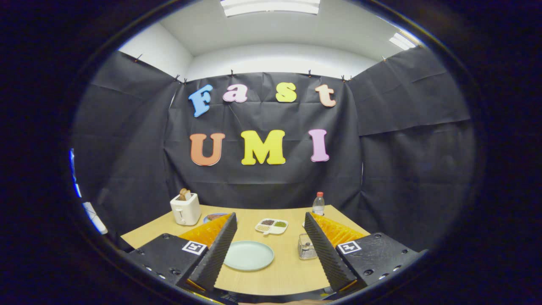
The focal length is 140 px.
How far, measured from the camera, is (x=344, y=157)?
1084 millimetres

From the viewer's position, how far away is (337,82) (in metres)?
1.145

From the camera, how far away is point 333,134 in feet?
3.651

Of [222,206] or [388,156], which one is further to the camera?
[222,206]

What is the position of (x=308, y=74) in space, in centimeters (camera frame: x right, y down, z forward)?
(35.9, -98.2, 115.7)

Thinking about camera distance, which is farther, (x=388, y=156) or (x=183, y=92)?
(x=183, y=92)

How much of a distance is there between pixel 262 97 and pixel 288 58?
2.452ft

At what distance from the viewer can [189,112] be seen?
3.374 ft

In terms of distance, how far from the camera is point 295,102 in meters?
1.144

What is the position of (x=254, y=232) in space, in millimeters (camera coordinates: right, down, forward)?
(-103, 439, 578)

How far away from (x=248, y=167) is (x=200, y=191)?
490 millimetres

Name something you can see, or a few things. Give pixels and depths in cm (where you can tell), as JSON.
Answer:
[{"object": "white toaster", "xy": [185, 208], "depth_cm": 52.5}, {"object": "blue dish", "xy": [213, 217]}, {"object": "white divided dish", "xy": [271, 226], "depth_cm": 62.8}, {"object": "water bottle", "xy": [319, 203]}, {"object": "wire cutlery holder", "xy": [306, 247]}, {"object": "pale green round plate", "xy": [248, 256], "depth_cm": 36.9}]

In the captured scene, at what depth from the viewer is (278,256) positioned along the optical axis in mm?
381

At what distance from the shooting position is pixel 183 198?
57.8 centimetres

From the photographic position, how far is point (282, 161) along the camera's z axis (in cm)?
110.9

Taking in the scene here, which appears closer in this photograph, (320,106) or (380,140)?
(380,140)

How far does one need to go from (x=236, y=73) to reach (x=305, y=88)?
73.0 cm

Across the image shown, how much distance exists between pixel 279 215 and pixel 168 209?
3.281 feet
